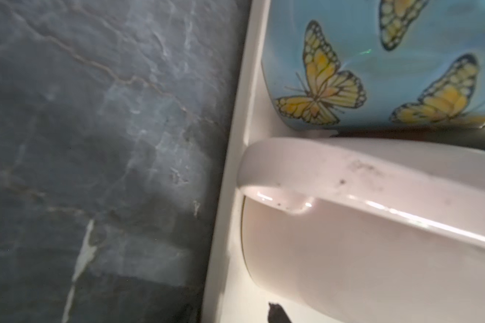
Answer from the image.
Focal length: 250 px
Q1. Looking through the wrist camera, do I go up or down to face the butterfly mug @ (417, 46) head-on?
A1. up

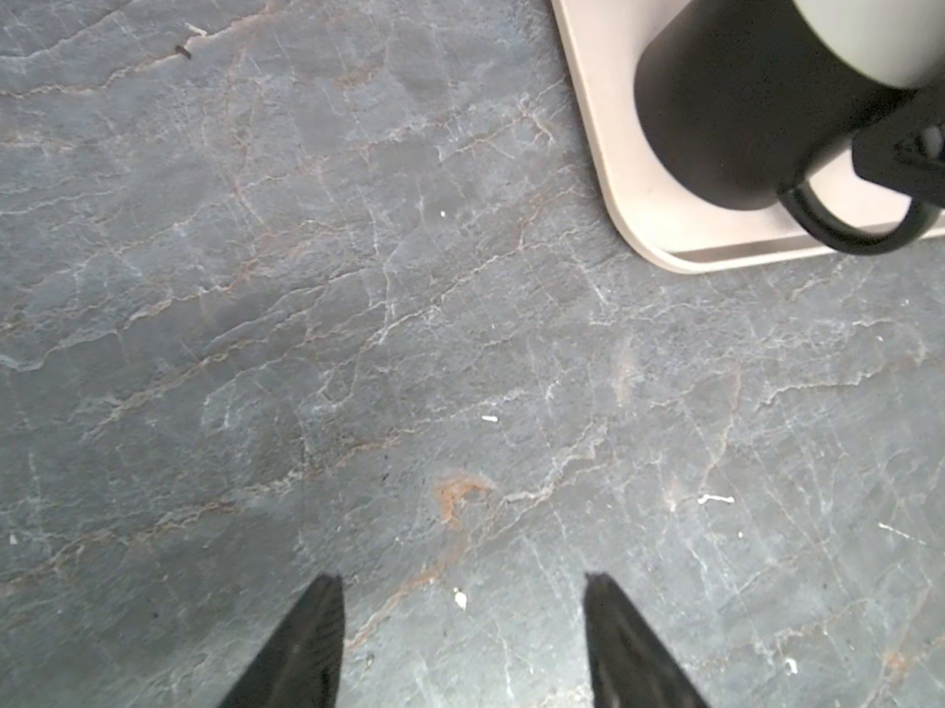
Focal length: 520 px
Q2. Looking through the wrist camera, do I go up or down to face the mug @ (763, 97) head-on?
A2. up

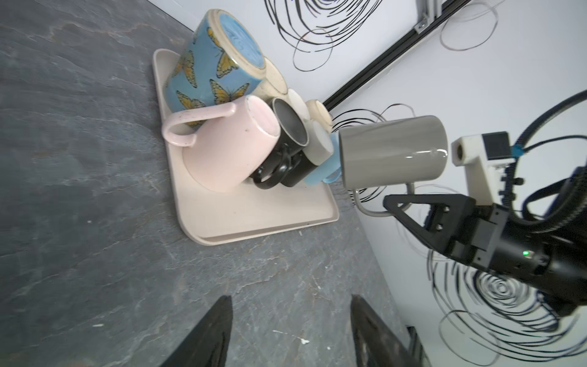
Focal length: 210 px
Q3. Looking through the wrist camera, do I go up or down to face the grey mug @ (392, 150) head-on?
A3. up

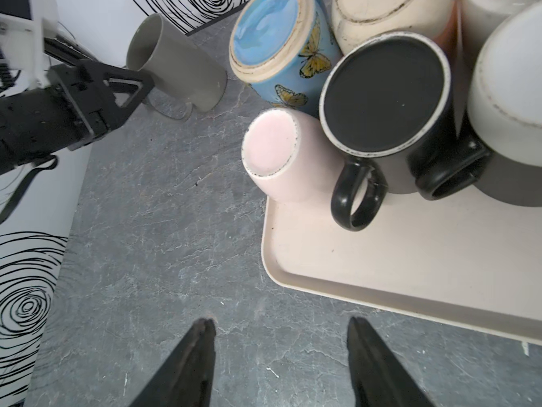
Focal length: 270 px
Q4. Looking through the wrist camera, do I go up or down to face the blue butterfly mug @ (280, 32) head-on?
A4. up

